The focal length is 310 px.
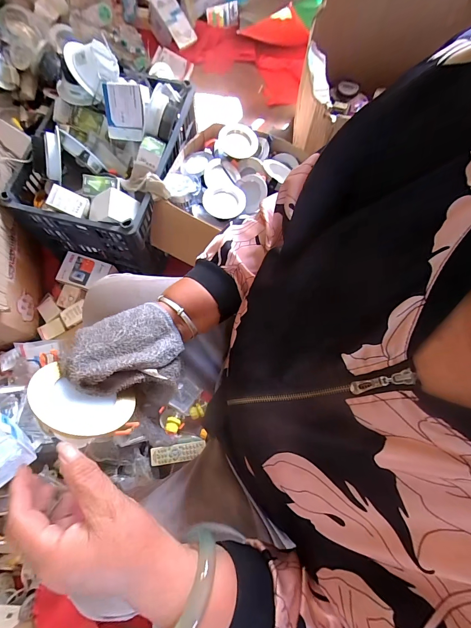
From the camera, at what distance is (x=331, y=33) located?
2.920ft

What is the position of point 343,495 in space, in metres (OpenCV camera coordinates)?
(0.075, 0.130, 0.213)

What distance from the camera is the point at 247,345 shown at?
291 millimetres

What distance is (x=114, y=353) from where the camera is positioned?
29.4cm

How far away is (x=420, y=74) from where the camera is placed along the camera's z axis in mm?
208

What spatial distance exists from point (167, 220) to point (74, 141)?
279mm

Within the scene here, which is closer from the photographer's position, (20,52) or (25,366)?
(25,366)

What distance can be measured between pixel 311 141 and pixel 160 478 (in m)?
0.912

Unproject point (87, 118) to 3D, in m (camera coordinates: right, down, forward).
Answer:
(-0.397, -0.513, 0.826)

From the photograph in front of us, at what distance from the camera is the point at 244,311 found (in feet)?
1.055

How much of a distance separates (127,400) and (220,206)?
557mm

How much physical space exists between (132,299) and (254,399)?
0.246 metres

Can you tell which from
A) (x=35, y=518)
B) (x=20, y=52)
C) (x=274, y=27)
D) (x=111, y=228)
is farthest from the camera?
(x=274, y=27)

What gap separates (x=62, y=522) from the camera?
231 mm

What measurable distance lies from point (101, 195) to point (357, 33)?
32.63 inches

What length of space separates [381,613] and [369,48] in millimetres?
1249

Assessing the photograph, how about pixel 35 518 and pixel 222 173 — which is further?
pixel 222 173

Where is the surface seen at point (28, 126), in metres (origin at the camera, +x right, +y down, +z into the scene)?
(-0.745, -0.664, 1.100)

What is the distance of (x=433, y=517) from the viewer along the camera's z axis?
0.169 meters

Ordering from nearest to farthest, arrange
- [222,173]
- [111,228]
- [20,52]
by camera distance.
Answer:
[111,228], [222,173], [20,52]

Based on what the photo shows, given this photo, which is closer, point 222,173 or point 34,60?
point 222,173

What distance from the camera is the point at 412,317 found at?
189 millimetres

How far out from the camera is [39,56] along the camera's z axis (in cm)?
104.7
